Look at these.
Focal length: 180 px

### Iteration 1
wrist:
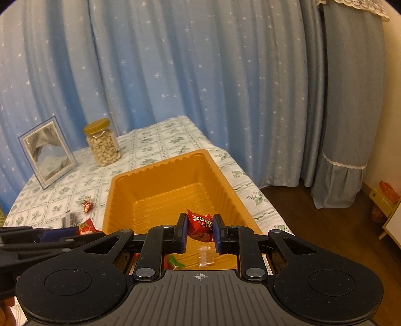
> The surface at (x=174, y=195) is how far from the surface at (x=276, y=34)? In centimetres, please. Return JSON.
{"answer_cm": 106.3}

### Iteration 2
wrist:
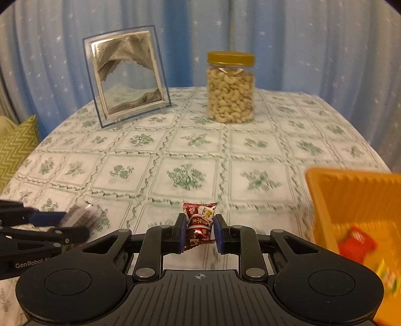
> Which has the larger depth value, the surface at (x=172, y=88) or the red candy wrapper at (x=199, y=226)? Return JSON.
{"answer": "surface at (x=172, y=88)"}
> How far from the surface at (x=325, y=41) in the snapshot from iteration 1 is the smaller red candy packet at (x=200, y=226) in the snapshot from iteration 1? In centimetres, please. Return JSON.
{"answer_cm": 124.2}
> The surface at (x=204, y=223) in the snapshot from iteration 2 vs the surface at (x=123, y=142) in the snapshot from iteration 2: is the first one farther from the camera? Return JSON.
{"answer": false}
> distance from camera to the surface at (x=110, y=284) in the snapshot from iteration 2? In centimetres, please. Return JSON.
{"answer_cm": 4.7}
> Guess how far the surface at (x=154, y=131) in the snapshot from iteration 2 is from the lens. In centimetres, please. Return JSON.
{"answer_cm": 35.0}
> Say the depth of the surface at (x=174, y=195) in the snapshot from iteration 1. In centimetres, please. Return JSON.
{"answer_cm": 39.2}
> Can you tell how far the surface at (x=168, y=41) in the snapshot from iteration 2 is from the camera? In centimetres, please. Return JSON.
{"answer_cm": 54.3}
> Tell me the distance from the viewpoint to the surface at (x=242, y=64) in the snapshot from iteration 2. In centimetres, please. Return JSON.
{"answer_cm": 29.2}
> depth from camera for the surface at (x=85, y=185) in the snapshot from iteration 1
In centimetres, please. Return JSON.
{"answer_cm": 48.6}
